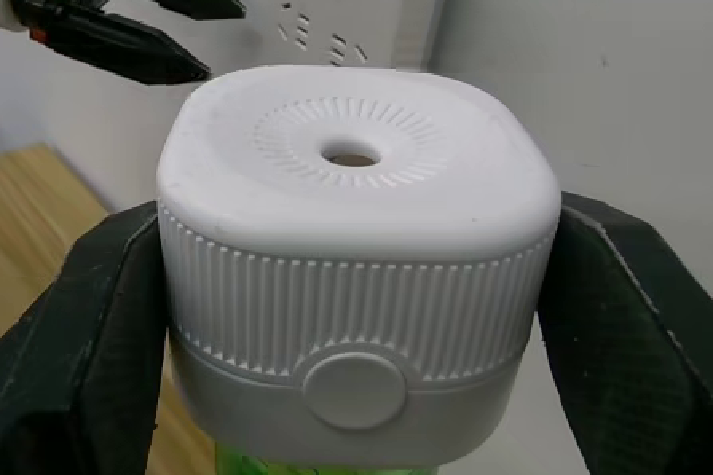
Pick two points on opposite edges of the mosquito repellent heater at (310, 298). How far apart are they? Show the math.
Physical size ≈ 4.9 cm
Edge pixels: (168, 298), (536, 298)
Size in the image = 536 − 168 = 368 px
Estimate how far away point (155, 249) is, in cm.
8.6
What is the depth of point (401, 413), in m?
0.079
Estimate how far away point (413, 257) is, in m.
0.072
